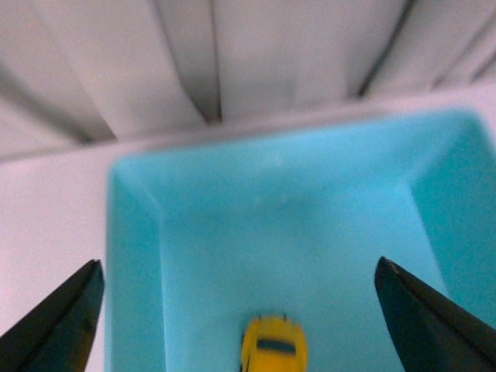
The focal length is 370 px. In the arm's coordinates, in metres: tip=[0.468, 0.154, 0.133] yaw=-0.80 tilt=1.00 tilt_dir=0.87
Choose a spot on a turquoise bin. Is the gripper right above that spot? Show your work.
Turquoise bin: pixel (230, 232)
Going straight down, the gripper lands at: (245, 330)
Gap right in the image: about -0.010 m
Gap up in the image: about 0.081 m
Image right, in the arm's axes = (cos(yaw), sin(yaw)) = (cos(-0.80), sin(-0.80)) = (0.697, -0.717)
Image up, in the arm's axes = (-sin(yaw), cos(yaw)) = (0.717, 0.697)
Move = gap right * image right + gap up * image up = -0.010 * (0.697, -0.717) + 0.081 * (0.717, 0.697) = (0.051, 0.064) m
New position = tip + move = (0.468, 0.154) + (0.051, 0.064) = (0.519, 0.218) m
Length of the move = sqrt(0.051^2 + 0.064^2) = 0.082 m
Lined up (within 0.02 m)? 0.082 >= 0.02, so no
